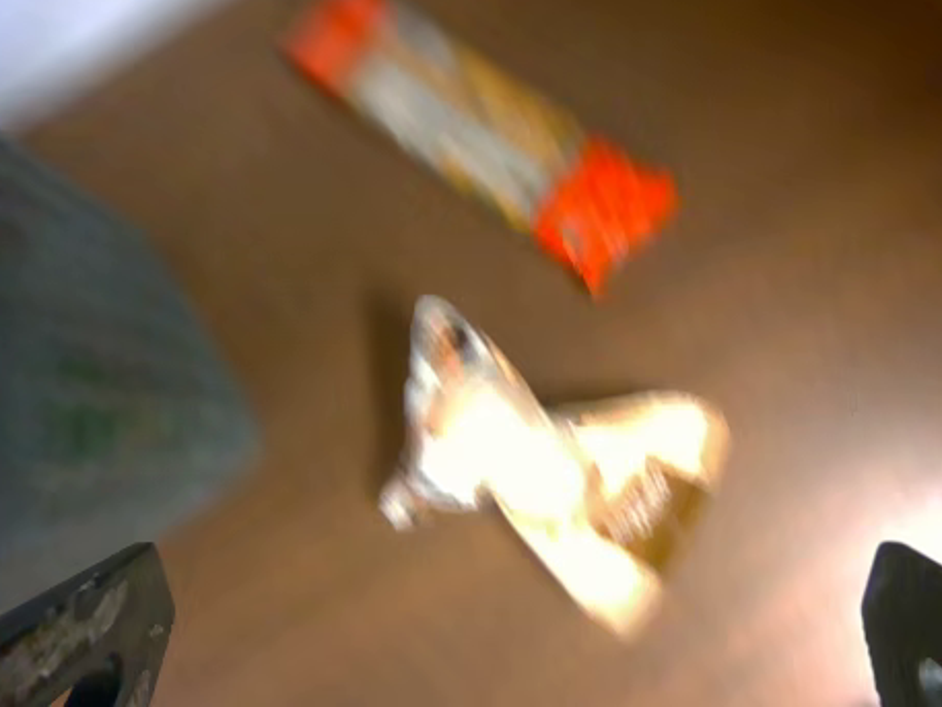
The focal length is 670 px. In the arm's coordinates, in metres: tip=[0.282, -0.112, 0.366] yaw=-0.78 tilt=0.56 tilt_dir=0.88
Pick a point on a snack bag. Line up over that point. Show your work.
Snack bag: pixel (551, 460)
Going straight down, the gripper lands at: (553, 459)
Offset right in the picture ≈ -0.001 m
Offset up in the picture ≈ -0.001 m
Picture right, in the arm's axes = (cos(yaw), sin(yaw)) = (cos(-0.78), sin(-0.78)) = (0.711, -0.703)
Picture up, in the arm's axes = (-sin(yaw), cos(yaw)) = (0.703, 0.711)
Move = offset right * picture right + offset up * picture up = -0.001 * (0.711, -0.703) + (-0.001) * (0.703, 0.711) = (-0.001, 0.000) m
Target = tip + move = (0.282, -0.112) + (-0.001, 0.000) = (0.281, -0.112) m
Length of the move = sqrt((-0.001)^2 + 0.000^2) = 0.001 m
Lined up to begin with (within 0.02 m)? 0.001 < 0.02, so yes
